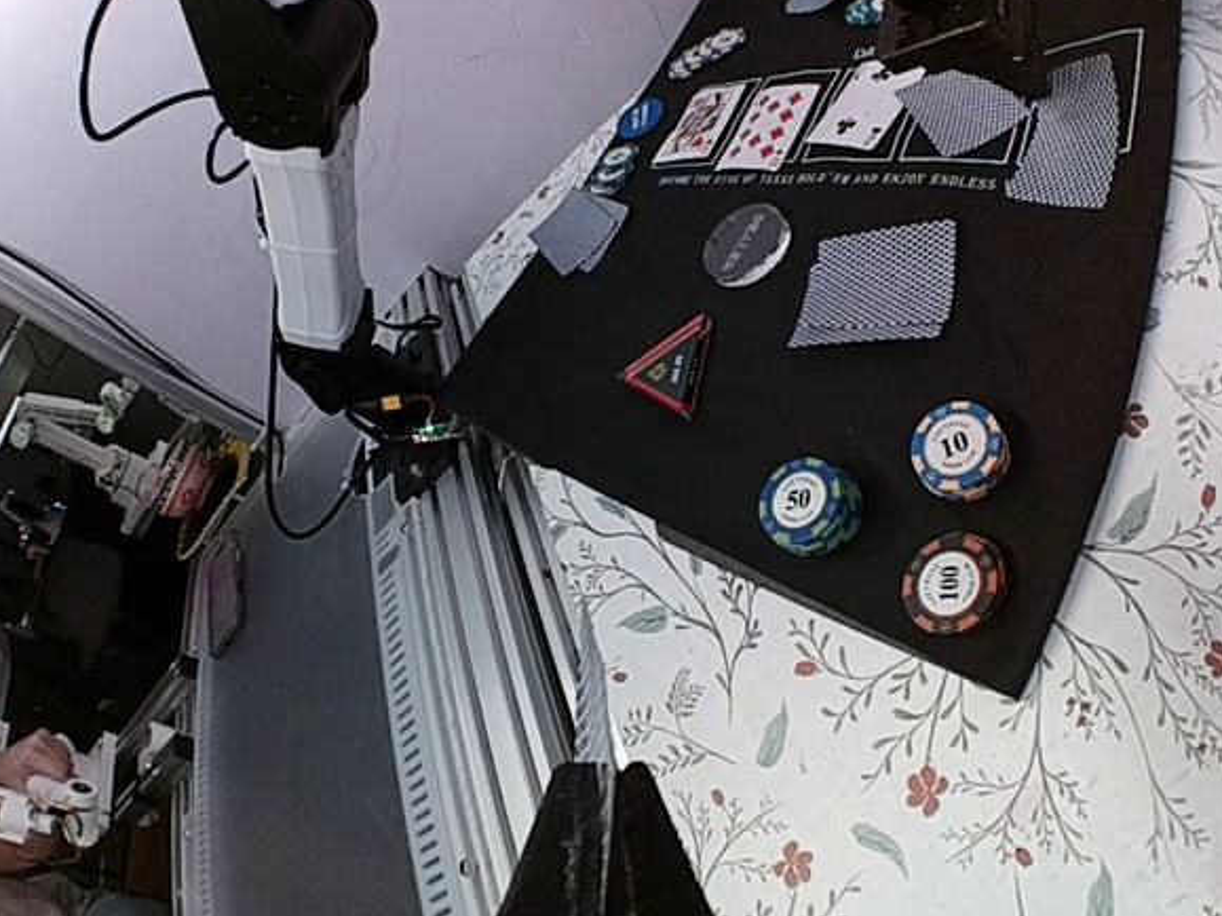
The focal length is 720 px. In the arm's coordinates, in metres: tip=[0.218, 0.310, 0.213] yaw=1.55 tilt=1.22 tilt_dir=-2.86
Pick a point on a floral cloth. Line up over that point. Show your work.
Floral cloth: at (851, 786)
Where the gripper would land: (952, 820)
Gap right in the picture ≈ -0.038 m
Gap up in the picture ≈ 0.023 m
Picture right, in the arm's axes = (cos(yaw), sin(yaw)) = (cos(1.55), sin(1.55)) = (0.021, 1.000)
Picture up, in the arm's axes = (-sin(yaw), cos(yaw)) = (-1.000, 0.021)
Move = gap right × picture right + gap up × picture up = -0.038 × (0.021, 1.000) + 0.023 × (-1.000, 0.021) = (-0.024, -0.038) m
Goal = tip + move = (0.218, 0.310) + (-0.024, -0.038) = (0.194, 0.272) m
Length of the move = √((-0.024)² + (-0.038)²) = 0.045 m
Already lined up (within 0.02 m)? 0.045 ≥ 0.02, so no
